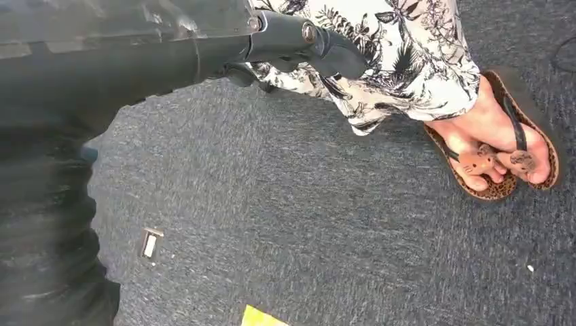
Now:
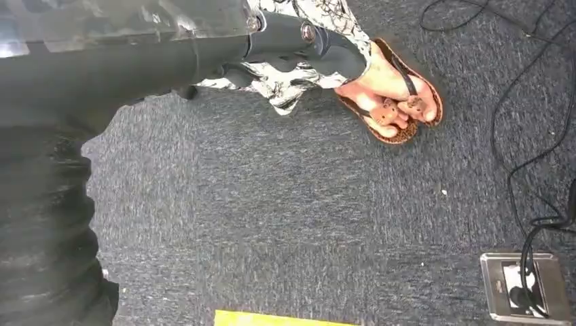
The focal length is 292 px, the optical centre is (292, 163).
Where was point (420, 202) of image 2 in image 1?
[494, 269]
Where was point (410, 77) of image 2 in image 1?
[523, 126]
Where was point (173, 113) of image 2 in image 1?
[250, 103]
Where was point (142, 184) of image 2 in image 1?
[208, 164]
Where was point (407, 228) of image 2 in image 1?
[471, 294]
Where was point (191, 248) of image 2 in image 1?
[238, 238]
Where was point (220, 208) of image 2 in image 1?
[273, 208]
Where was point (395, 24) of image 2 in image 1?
[517, 54]
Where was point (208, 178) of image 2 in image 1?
[268, 175]
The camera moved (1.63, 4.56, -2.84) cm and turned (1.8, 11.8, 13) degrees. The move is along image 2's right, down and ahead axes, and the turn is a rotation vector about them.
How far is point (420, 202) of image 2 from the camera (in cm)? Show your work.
Same point in image 1: (494, 269)
Lens distortion: small
Without the rotation = (494, 269) rotated by (-1.8, -11.8, -13) degrees = (434, 230)
Parallax in y = 230 - 202 = 28 px
Pixels from centre = 230 - 163 = 67 px
Depth = (focal length × move down - pixels from centre × move ahead) / parallax = (292 × 4.56 - 67 × (-2.84)) / 28 = (1331.52 - (-190.28)) / 28 = 1521.8 / 28 = 54.4 cm
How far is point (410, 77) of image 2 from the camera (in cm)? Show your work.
Same point in image 1: (523, 126)
Lens distortion: small
Without the rotation = (523, 126) rotated by (-1.8, -11.8, -13) degrees = (427, 101)
Parallax in y = 101 - 77 = 24 px
Pixels from centre = 101 - 163 = -62 px
Depth = (focal length × move down - pixels from centre × move ahead) / parallax = (292 × 4.56 - (-62) × (-2.84)) / 24 = (1331.52 - 176.08) / 24 = 1155.44 / 24 = 48.1 cm
